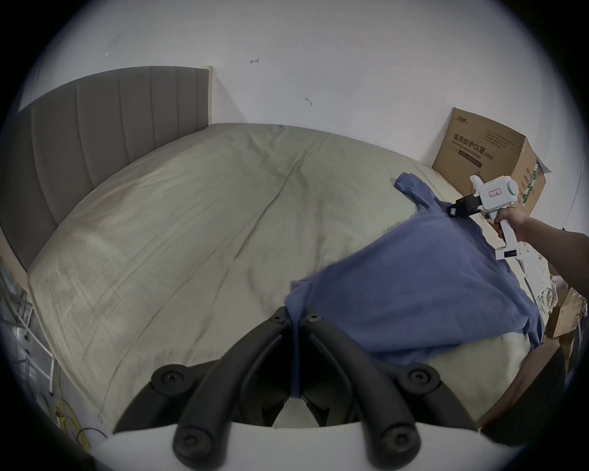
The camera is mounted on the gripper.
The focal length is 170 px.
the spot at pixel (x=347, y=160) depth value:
50 cm.
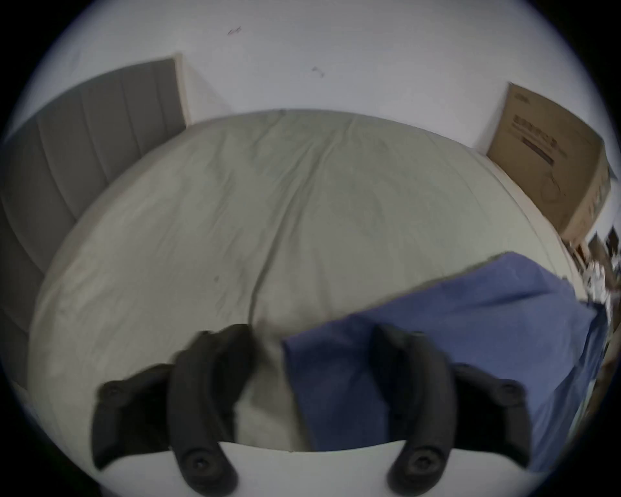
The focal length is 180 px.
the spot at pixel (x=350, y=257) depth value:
14 cm.
